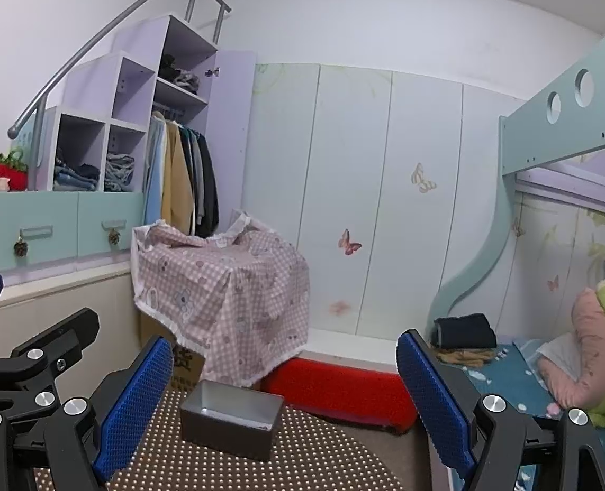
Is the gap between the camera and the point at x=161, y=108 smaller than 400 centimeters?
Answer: yep
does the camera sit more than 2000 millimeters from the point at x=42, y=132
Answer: nope
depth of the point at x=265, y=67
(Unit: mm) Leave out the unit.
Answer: 1723
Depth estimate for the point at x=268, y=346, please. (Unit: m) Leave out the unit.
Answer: 1.376
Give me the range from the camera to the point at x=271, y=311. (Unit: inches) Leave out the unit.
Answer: 52.7
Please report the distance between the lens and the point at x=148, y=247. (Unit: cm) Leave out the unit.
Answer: 120.7
